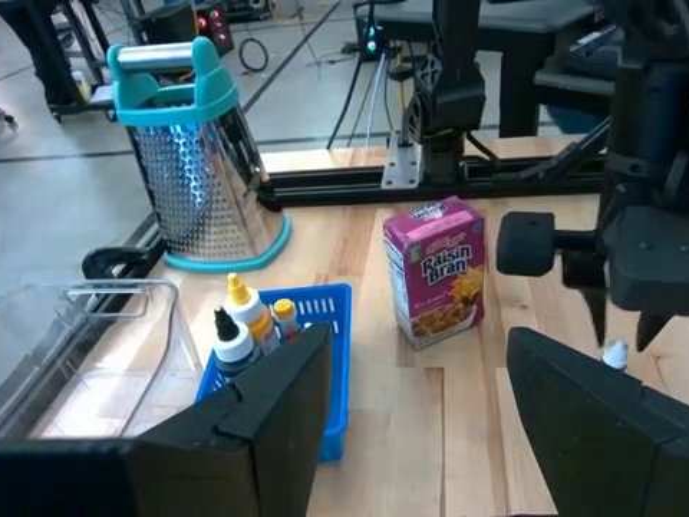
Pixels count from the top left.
Measured from the camera, the closer of the spot at (53,203) and the spot at (349,75) is the spot at (53,203).
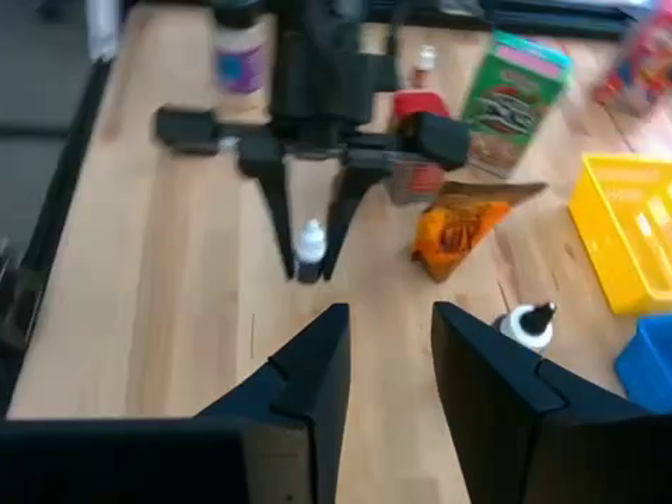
Measured from the camera, the closer of the spot at (114,168) and the spot at (326,241) is the spot at (326,241).
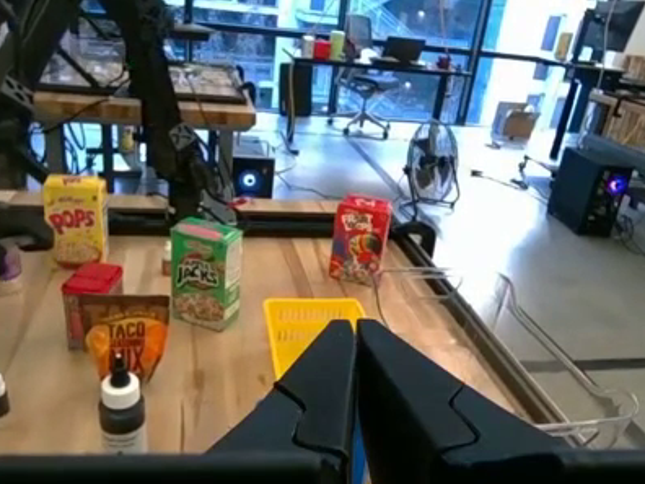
Measured from the camera, the closer of the spot at (473,421) and the spot at (432,168) is the spot at (473,421).
